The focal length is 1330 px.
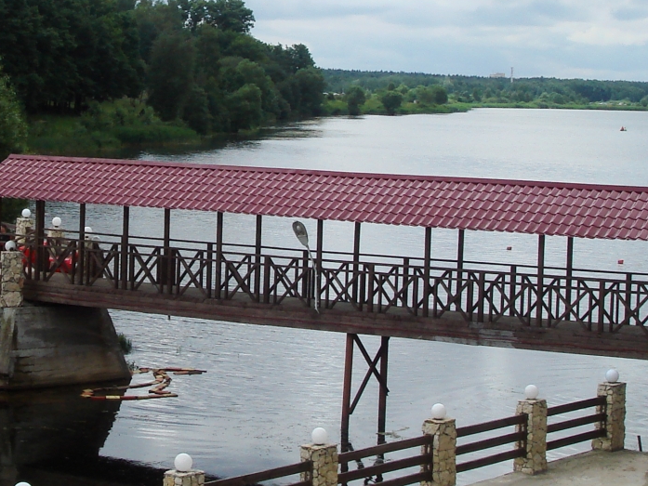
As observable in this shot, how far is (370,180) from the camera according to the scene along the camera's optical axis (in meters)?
26.6

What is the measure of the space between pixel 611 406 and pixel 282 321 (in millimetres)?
7046

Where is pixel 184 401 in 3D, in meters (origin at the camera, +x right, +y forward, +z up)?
(-3.11, 29.86, -3.54)

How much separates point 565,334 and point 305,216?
534cm

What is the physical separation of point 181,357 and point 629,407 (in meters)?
11.2

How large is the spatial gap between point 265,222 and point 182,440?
120ft

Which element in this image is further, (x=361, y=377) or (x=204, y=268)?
(x=361, y=377)

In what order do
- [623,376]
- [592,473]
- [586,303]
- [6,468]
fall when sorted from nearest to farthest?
[592,473]
[6,468]
[623,376]
[586,303]

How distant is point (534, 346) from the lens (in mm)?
23998

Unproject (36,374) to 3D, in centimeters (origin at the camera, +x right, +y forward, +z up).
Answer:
(-641, 2960, -296)

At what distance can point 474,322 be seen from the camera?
24.5 meters

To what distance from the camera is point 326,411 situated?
29.4 metres

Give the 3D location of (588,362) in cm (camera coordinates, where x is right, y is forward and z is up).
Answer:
(697, 3669, -314)

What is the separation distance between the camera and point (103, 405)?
29042 mm

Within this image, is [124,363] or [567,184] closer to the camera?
[567,184]

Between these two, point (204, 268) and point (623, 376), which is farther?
point (623, 376)

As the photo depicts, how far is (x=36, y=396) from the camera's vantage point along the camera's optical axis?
29151 mm

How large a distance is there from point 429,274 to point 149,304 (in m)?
6.03

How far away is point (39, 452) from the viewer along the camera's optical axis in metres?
25.2

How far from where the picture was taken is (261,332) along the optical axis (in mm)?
39288

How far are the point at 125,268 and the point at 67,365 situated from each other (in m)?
3.17

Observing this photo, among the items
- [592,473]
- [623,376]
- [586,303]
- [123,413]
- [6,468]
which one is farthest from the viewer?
[586,303]

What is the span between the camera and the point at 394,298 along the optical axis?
25.3 metres
